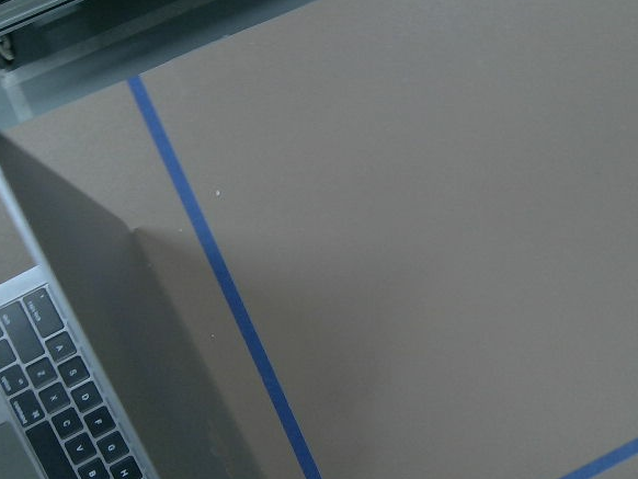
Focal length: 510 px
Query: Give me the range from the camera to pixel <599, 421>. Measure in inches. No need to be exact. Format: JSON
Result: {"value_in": 15}
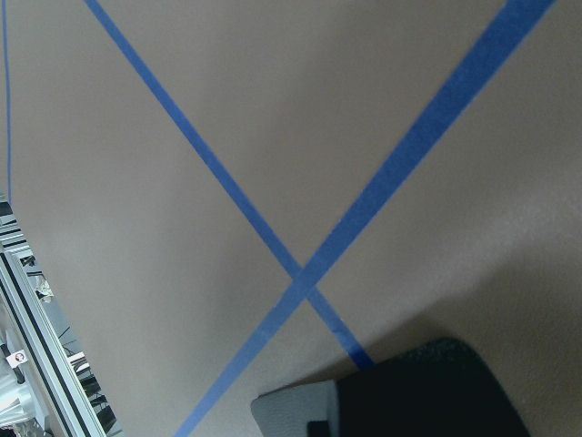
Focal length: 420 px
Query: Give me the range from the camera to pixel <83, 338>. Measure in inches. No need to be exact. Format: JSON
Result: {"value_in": 20}
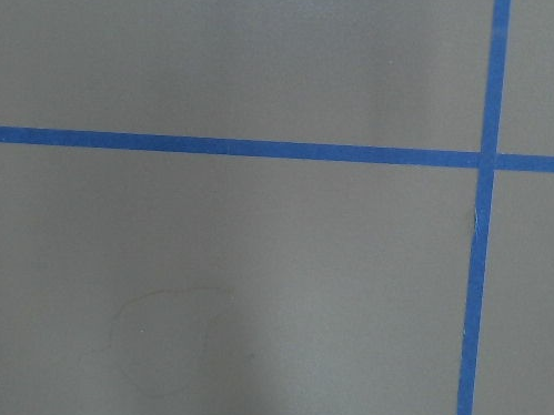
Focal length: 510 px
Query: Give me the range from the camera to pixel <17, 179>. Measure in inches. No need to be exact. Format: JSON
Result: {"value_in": 13}
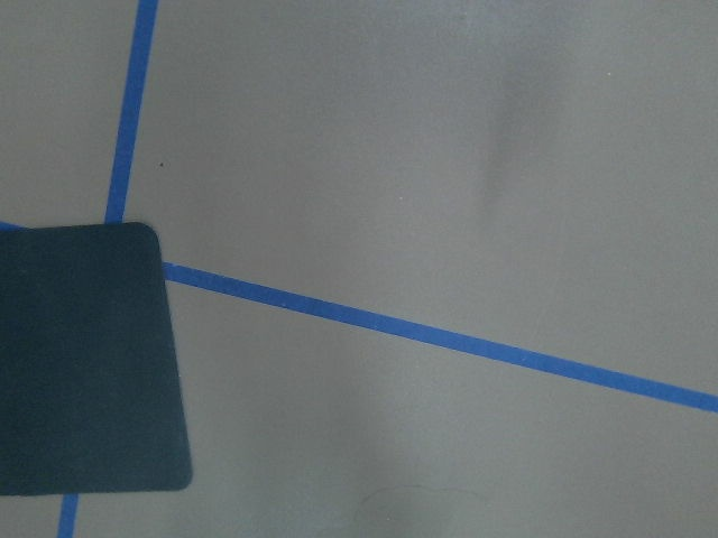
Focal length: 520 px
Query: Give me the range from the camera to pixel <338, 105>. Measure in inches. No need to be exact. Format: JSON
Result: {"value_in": 11}
